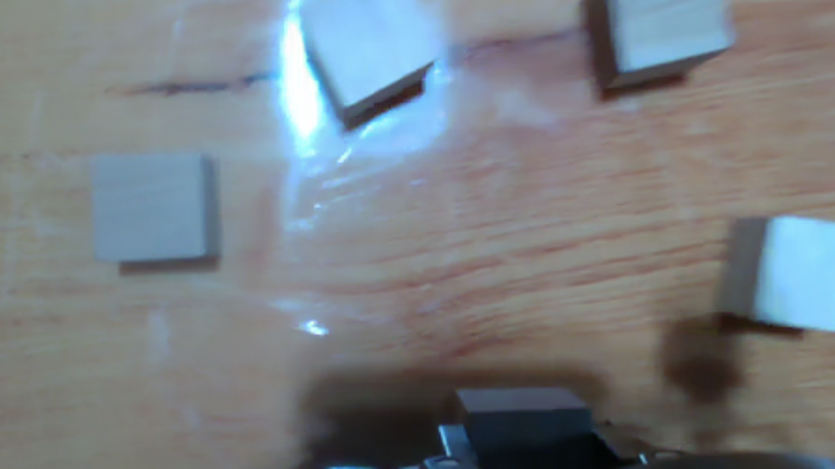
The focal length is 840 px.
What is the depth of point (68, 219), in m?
0.26
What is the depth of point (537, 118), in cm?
26.5
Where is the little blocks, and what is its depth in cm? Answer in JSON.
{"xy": [155, 208], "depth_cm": 23.1}
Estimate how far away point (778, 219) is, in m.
0.24
